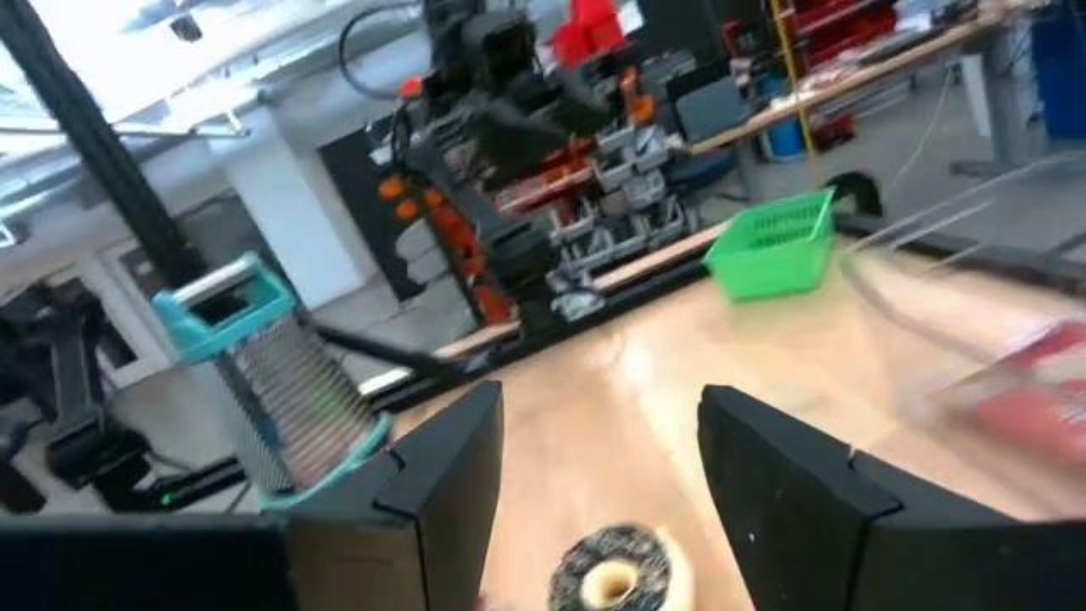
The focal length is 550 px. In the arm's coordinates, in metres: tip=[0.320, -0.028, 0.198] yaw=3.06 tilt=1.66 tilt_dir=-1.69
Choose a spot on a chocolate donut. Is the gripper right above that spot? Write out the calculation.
Chocolate donut: pixel (606, 569)
Where the gripper would land: below the picture
Gap right in the picture ≈ -0.049 m
Gap up in the picture ≈ 0.156 m
Picture right, in the arm's axes = (cos(yaw), sin(yaw)) = (cos(3.06), sin(3.06)) = (-0.997, 0.082)
Picture up, in the arm's axes = (-sin(yaw), cos(yaw)) = (-0.082, -0.997)
Move = gap right × picture right + gap up × picture up = -0.049 × (-0.997, 0.082) + 0.156 × (-0.082, -0.997) = (0.036, -0.160) m
New position = tip + move = (0.320, -0.028) + (0.036, -0.160) = (0.356, -0.188) m
Distance to move = √(0.036² + (-0.160)²) = 0.164 m
Lined up (within 0.02 m)? 0.164 ≥ 0.02, so no
